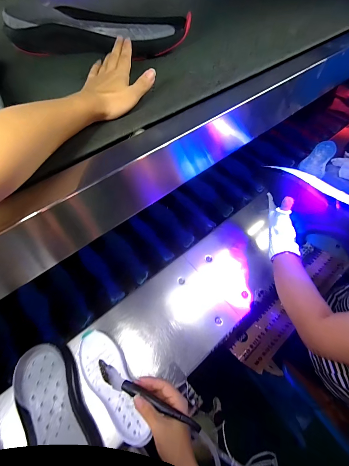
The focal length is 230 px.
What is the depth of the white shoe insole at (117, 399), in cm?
45.1
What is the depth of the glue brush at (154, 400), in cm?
32.6
